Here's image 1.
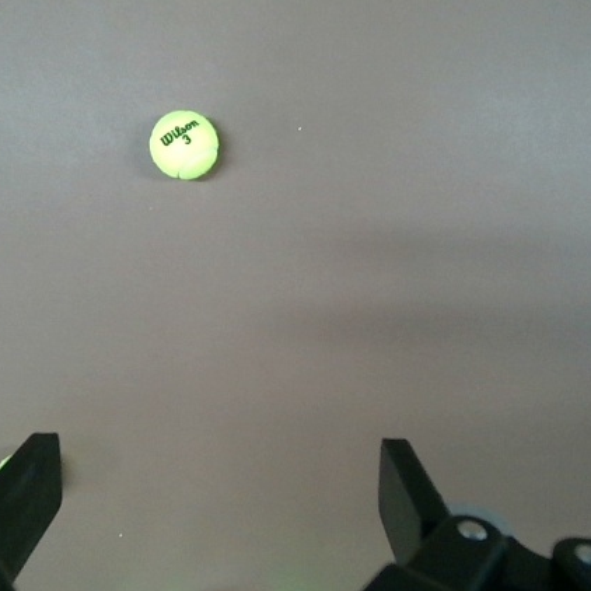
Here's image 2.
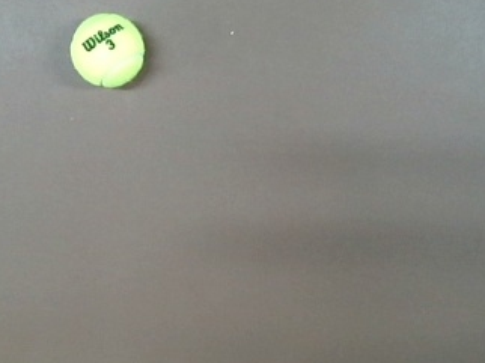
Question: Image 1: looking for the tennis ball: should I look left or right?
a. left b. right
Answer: a

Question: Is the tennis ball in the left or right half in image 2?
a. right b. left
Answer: b

